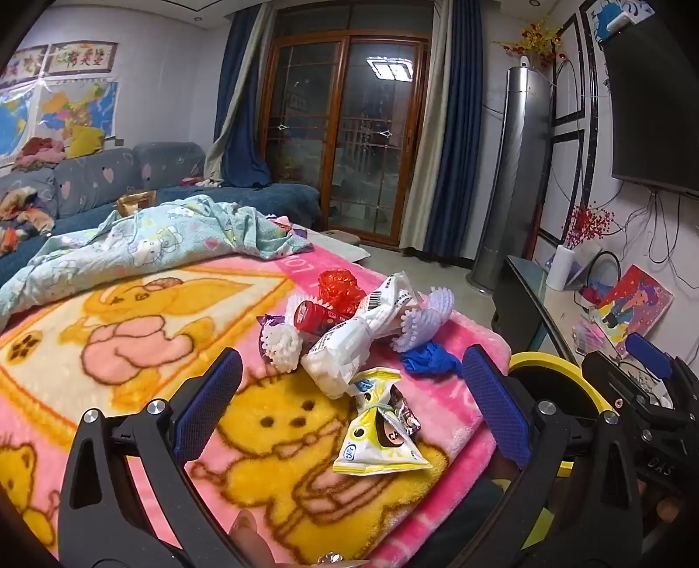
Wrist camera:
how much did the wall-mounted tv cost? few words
Can't tell from the photo

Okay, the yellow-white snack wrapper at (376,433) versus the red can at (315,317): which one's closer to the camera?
The yellow-white snack wrapper is closest.

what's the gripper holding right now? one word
Nothing

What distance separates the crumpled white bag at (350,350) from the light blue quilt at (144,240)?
Around 48cm, point to point.

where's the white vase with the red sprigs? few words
On the cabinet below the TV

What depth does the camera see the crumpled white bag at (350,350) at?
I'd estimate 24cm.

